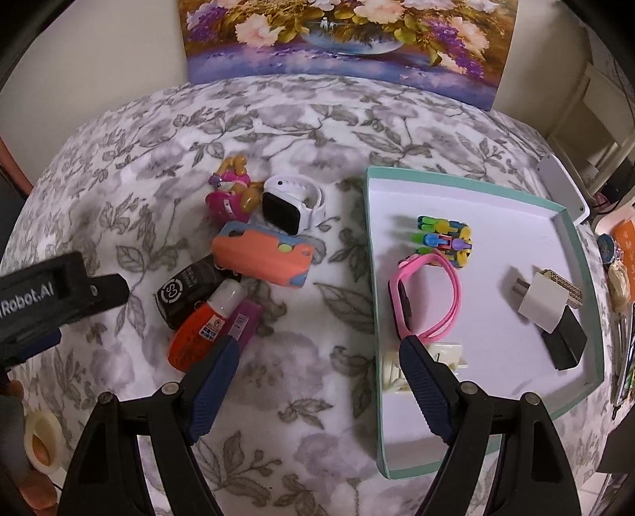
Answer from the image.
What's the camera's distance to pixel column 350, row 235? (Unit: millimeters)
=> Approx. 200 millimeters.
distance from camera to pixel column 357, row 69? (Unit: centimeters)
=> Approx. 33.0 centimeters.
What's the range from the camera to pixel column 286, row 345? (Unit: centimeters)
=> Approx. 16.2 centimeters.
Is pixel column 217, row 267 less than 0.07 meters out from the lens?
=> Nope.
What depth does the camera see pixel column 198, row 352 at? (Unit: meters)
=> Approx. 0.143 meters.
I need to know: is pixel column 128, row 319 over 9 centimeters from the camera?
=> Yep.
